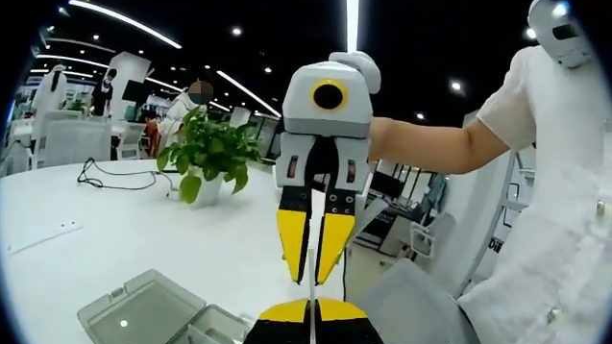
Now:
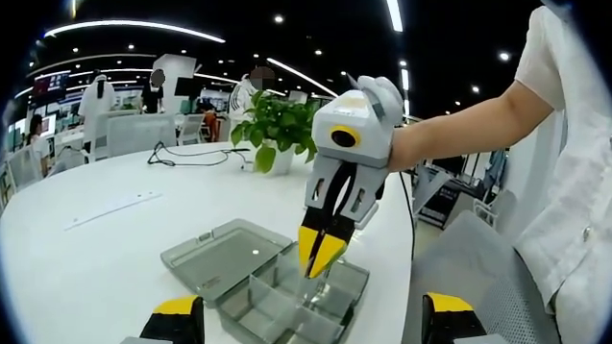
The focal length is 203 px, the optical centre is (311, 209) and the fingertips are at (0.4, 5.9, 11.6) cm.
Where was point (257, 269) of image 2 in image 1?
[167, 343]
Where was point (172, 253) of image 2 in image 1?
[88, 311]
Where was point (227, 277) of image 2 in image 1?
out of view
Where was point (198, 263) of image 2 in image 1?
[113, 326]
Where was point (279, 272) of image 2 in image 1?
[193, 340]
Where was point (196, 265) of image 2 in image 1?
[111, 328]
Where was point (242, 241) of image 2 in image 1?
[156, 297]
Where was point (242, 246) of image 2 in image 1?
[156, 304]
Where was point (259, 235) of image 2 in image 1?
[173, 293]
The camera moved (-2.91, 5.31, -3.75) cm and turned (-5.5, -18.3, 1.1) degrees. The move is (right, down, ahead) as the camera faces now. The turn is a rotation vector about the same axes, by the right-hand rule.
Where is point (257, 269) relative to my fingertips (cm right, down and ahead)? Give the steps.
Same point in image 1: (167, 343)
Lens distortion: too large to triangulate
Depth by eye ≈ 22.5 cm
Right of the camera ≈ -6.2 cm
Down from the camera ≈ 7.0 cm
From the fingertips = (right, down, depth) − fingertips = (-6.2, 7.0, 22.5) − (0.4, 5.9, 11.6) = (-6.6, 1.1, 10.9) cm
Between the fingers? no
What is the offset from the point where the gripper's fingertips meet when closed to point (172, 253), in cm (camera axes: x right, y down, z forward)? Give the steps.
Same point in image 1: (88, 311)
Lens distortion: too large to triangulate
Depth by eye ≈ 22.0 cm
Right of the camera ≈ -18.5 cm
Down from the camera ≈ 5.8 cm
From the fingertips = (right, down, depth) − fingertips = (-18.5, 5.8, 22.0) − (0.4, 5.9, 11.6) = (-18.9, -0.1, 10.4) cm
Between the fingers? no
